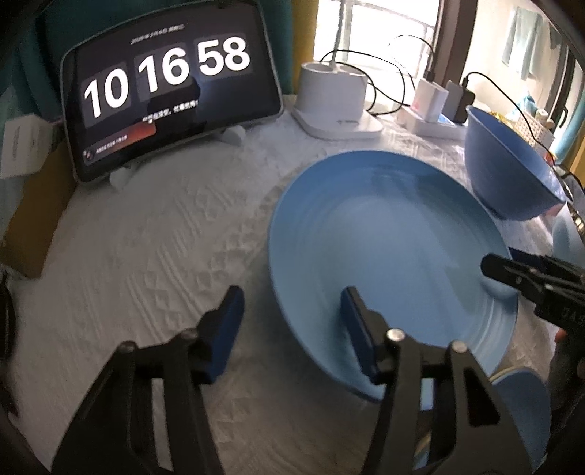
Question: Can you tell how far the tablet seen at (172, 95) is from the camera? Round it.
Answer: 0.17 m

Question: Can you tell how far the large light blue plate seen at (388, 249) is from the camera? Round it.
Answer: 0.15 m

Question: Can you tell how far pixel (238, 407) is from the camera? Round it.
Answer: 0.09 m

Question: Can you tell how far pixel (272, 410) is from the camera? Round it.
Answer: 0.09 m

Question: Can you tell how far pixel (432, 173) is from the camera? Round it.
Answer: 0.17 m

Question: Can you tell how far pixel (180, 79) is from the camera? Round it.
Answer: 0.17 m

